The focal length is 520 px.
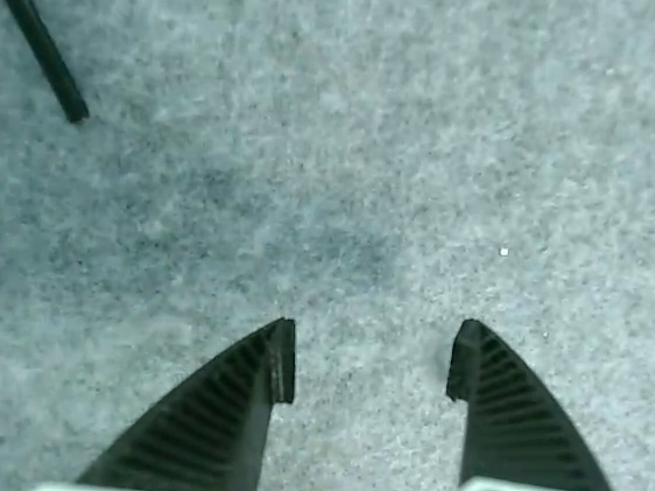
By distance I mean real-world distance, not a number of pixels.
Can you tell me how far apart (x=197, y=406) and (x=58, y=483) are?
8.8cm

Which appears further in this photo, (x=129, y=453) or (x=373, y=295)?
(x=373, y=295)

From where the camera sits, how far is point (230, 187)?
0.138 metres

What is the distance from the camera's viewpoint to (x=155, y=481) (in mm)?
80

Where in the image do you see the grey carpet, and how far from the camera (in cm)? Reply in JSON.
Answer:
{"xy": [416, 134], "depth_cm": 13.5}

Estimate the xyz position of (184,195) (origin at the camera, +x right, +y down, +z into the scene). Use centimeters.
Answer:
(-3.7, -1.3, 13.8)

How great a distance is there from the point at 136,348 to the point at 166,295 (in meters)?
0.017

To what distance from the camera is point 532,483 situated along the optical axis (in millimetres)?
79

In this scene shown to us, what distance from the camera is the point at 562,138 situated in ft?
0.443

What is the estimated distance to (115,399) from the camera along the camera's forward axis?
0.490 feet

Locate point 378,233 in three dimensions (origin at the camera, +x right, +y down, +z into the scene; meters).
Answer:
(0.014, -0.003, 0.141)

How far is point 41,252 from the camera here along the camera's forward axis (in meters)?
0.141

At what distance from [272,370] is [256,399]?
0.036ft

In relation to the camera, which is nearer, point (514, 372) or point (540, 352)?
point (514, 372)

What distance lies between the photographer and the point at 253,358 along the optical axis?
0.111 meters

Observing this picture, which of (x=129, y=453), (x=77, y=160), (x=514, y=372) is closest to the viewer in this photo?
(x=129, y=453)

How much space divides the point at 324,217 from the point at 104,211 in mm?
58

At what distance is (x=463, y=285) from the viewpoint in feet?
0.470
